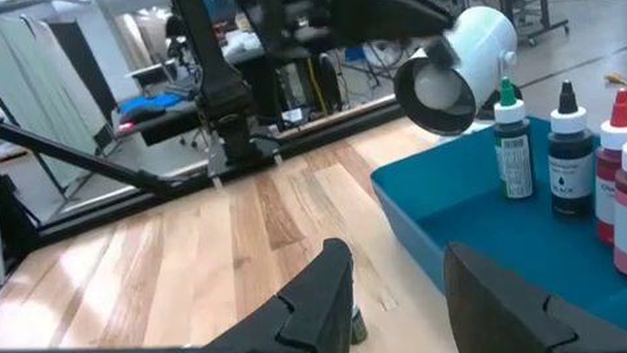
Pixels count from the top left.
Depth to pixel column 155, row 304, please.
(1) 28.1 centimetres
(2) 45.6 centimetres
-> (2)
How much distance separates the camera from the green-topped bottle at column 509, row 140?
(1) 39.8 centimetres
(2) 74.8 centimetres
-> (1)
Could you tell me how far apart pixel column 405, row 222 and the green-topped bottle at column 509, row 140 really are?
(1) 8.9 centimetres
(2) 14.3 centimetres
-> (2)
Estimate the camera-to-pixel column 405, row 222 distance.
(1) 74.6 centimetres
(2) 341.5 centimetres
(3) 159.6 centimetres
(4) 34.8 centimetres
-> (4)
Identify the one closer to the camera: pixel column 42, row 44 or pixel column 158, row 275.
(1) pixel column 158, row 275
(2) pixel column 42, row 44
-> (1)
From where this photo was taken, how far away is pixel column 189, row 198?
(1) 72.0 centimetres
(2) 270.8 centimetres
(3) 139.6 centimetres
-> (1)
